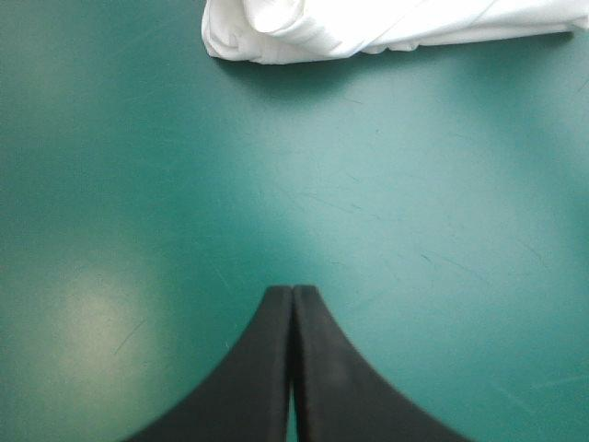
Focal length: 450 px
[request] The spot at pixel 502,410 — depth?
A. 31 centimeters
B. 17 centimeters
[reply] A.
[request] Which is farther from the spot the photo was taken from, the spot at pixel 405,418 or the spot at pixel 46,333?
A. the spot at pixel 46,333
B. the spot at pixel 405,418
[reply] A.
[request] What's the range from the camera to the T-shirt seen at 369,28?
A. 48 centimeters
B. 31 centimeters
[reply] B.
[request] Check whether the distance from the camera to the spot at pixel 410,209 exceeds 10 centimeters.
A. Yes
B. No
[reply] A.
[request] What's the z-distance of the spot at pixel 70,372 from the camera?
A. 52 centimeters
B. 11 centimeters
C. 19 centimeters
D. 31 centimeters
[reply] D.
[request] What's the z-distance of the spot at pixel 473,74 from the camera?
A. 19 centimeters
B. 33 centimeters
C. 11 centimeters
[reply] B.
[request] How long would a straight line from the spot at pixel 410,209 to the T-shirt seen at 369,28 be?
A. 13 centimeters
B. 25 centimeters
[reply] A.
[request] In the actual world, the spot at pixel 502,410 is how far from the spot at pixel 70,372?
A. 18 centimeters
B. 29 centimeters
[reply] B.
